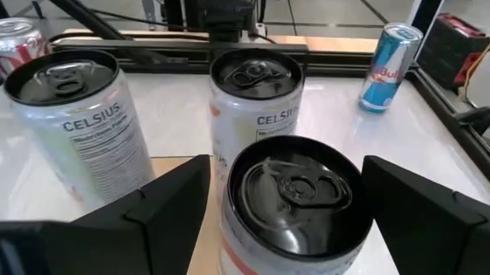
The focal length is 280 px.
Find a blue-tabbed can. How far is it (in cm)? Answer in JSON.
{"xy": [401, 36], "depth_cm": 39.9}
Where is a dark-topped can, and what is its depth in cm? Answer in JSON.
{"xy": [257, 77], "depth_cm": 16.7}
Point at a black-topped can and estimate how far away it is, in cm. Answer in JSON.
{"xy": [67, 88], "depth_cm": 14.7}
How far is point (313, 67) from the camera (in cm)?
56.8
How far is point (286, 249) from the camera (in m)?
0.092
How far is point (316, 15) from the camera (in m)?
2.970
